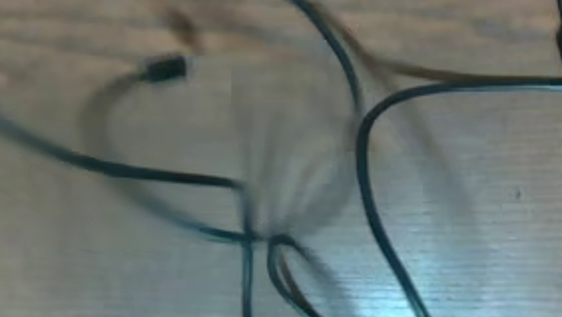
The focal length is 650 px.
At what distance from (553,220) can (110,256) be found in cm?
23.3

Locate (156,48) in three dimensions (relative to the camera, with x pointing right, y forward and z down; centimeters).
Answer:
(-6.3, 33.9, -5.5)

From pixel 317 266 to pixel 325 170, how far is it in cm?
5.1

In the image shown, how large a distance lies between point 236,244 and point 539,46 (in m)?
0.180

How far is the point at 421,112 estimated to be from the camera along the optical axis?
1.059 ft

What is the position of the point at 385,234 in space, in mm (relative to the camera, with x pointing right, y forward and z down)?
(54, 331, 40)

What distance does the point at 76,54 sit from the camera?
346mm

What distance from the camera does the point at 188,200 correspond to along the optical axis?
0.344 meters

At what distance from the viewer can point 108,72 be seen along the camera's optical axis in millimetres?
344

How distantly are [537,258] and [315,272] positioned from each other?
113mm

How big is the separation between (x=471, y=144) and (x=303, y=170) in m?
0.085

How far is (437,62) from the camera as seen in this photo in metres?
0.320

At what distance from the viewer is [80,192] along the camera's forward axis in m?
0.353

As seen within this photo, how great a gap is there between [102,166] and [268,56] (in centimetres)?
10.6

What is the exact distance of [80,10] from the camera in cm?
34.3

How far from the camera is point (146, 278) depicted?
352mm

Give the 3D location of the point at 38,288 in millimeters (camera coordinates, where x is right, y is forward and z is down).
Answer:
(-136, 362, 73)

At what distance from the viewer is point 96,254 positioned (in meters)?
0.355
